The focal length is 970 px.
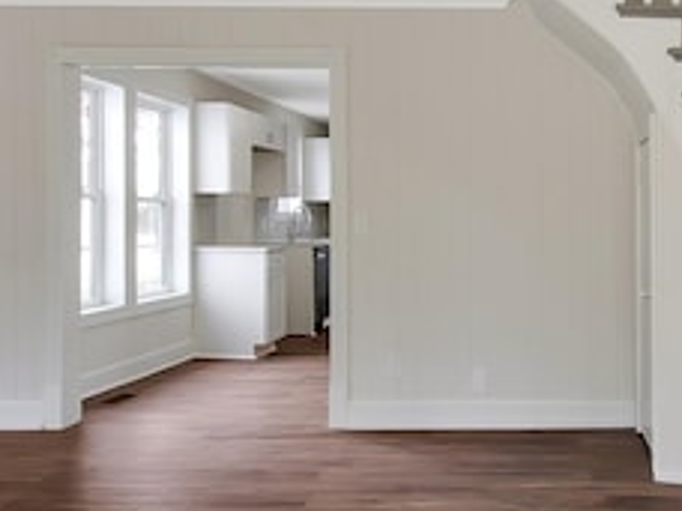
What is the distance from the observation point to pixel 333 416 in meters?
5.26

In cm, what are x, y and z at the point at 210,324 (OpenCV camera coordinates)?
(-96, 53, 815)

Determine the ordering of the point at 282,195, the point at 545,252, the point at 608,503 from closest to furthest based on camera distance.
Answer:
the point at 608,503 → the point at 545,252 → the point at 282,195

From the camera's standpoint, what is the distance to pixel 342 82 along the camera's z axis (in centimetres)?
517

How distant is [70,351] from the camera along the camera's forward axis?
5.62 meters

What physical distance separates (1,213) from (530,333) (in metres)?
2.83

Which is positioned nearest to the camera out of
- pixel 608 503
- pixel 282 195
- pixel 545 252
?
pixel 608 503

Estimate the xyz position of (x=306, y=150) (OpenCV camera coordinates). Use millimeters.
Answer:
(-301, -1100, 10380)

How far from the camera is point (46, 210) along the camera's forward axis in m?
5.51

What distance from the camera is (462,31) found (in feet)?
16.5

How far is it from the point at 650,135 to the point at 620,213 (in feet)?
3.34

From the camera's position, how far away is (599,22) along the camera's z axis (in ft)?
13.2

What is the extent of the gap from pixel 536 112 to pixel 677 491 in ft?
6.88

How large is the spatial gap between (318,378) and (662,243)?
353 centimetres

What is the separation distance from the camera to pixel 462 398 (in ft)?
16.8

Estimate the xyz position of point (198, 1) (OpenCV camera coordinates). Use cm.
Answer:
(-70, -133, 526)

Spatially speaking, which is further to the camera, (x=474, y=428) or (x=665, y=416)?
(x=474, y=428)

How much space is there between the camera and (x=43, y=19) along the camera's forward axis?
5474 mm

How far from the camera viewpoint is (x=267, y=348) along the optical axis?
8.14 meters

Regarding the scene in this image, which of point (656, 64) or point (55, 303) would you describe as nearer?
point (656, 64)

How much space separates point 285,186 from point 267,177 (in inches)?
11.6

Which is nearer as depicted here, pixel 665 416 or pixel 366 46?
pixel 665 416

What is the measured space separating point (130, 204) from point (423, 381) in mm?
2825
